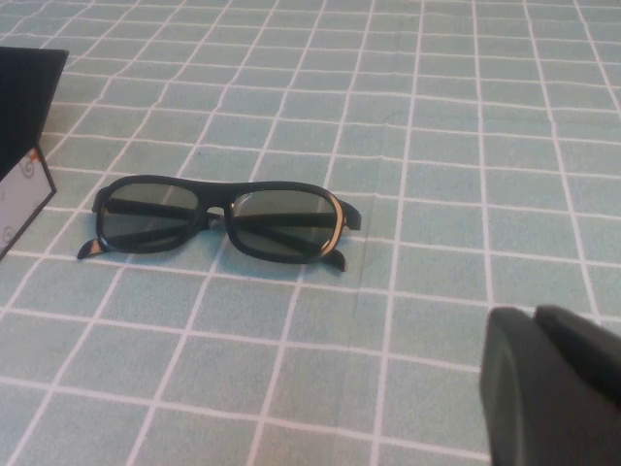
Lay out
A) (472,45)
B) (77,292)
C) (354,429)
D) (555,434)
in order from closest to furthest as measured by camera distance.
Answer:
(555,434), (354,429), (77,292), (472,45)

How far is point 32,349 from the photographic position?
0.29 meters

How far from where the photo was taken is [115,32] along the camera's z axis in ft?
1.93

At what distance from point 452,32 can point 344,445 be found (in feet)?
1.43

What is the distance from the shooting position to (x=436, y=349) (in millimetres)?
278

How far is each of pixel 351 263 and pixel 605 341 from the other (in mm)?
226

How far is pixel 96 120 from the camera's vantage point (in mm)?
456

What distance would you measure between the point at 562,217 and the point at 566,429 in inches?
11.75

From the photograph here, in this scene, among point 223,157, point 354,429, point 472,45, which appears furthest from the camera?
point 472,45

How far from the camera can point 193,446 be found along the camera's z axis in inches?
9.66

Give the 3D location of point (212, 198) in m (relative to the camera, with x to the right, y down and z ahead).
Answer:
(-0.056, -0.027, 0.343)

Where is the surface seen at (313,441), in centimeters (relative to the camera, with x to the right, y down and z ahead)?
(0.2, 8.1, 24.5)

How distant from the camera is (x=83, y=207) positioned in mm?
373

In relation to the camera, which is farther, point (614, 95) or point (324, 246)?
point (614, 95)

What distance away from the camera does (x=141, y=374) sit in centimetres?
27.4

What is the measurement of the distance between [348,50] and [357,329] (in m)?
0.33

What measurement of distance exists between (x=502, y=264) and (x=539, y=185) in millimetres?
81

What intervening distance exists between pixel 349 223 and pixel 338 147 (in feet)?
0.30

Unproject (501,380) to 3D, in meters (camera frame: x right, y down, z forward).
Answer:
(0.035, 0.024, 0.107)

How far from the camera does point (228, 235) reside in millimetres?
335

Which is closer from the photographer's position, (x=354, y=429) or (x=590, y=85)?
(x=354, y=429)

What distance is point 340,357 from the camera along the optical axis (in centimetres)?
27.6

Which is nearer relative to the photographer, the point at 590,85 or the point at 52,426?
the point at 52,426
